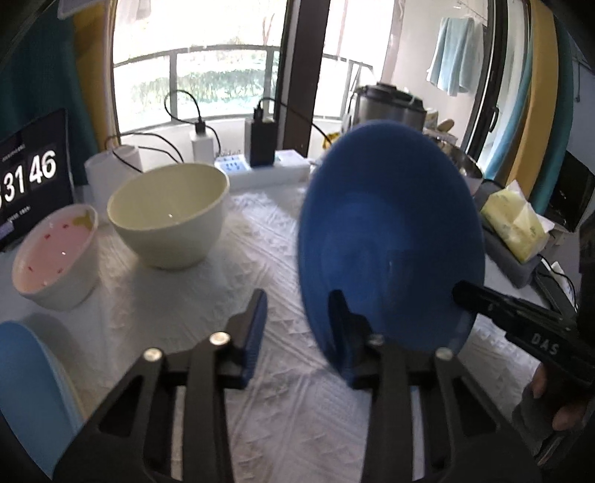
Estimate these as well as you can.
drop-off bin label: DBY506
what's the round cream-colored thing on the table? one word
Bowl
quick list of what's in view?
Several bowls, a dark blue dish held by a gripper, a power strip with plugs, a digital clock display, a pack of tissues, a pot and curtains.
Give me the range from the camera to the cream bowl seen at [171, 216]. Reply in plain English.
The picture puts the cream bowl seen at [171, 216] at a depth of 227mm.
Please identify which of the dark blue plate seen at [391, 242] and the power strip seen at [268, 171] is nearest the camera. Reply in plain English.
Measured from the camera, the closer of the dark blue plate seen at [391, 242] and the power strip seen at [268, 171] is the dark blue plate.
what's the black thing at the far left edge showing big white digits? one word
Clock
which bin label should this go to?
It should go to the bin labeled DBY506.
